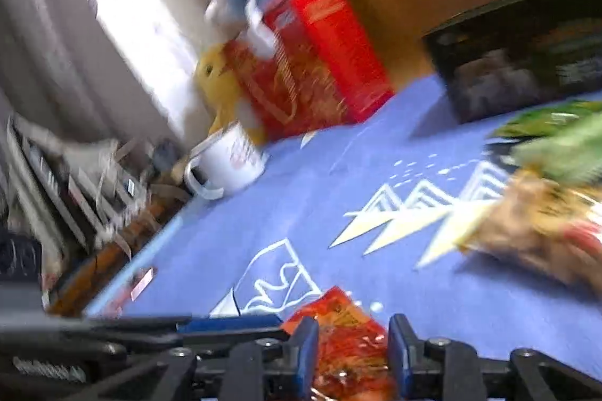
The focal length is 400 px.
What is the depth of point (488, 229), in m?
0.16
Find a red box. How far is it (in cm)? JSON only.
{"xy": [324, 78], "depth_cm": 48.8}
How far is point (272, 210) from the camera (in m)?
0.39
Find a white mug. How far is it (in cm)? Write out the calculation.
Location: (227, 157)
Edges: (189, 188), (252, 144)
Span in the image = sqrt((252 - 189)**2 + (188 - 144)**2) = 77 px
Physical span ~ 10.8 cm
Distance = focal length * physical span / span in the image = 400 * 10.8 / 77 = 56.1 cm
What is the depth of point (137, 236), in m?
0.77
